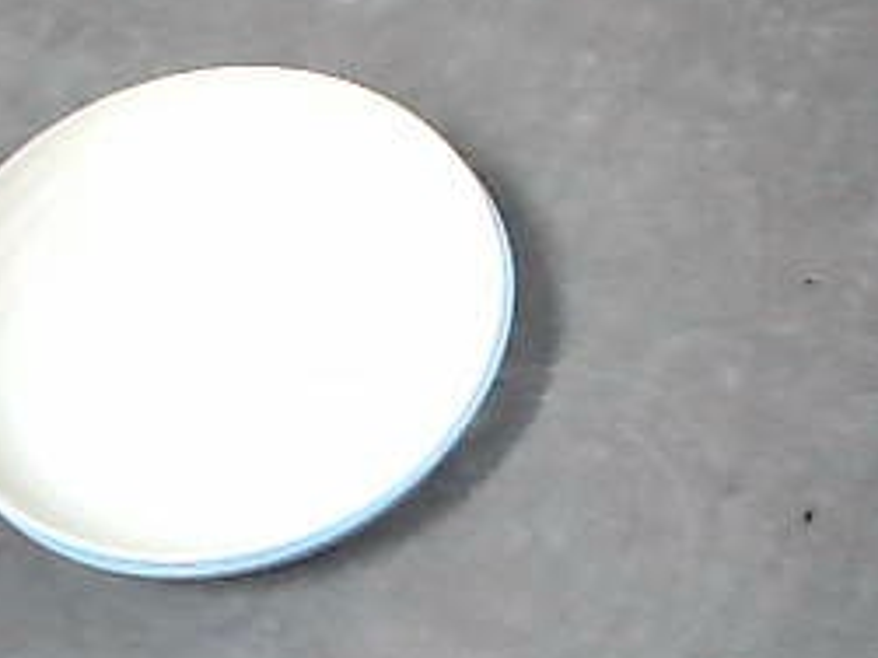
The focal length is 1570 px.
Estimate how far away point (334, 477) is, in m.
0.507
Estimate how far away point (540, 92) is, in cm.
58.7
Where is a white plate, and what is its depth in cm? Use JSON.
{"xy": [201, 309], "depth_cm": 55.7}
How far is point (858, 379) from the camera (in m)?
0.491
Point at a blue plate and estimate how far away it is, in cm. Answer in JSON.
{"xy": [480, 390], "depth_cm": 50.7}
